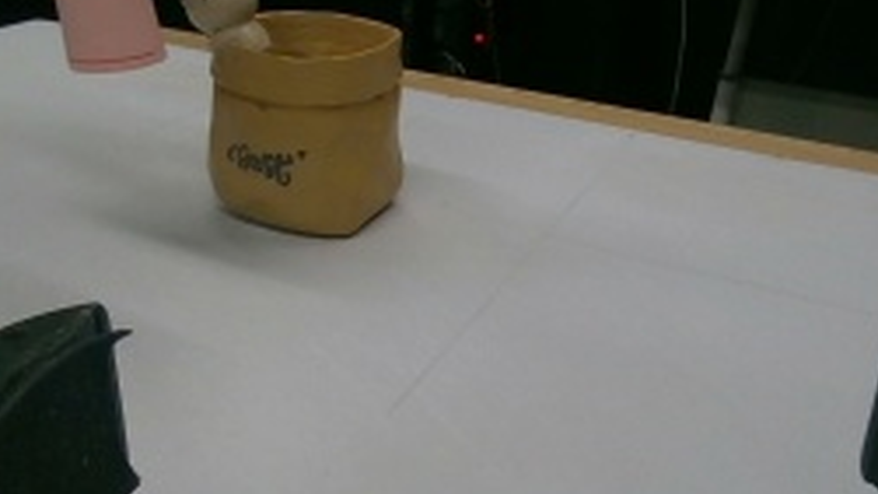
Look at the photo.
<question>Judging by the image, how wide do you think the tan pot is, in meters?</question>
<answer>0.077 m.</answer>
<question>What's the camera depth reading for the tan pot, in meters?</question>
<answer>0.295 m.</answer>
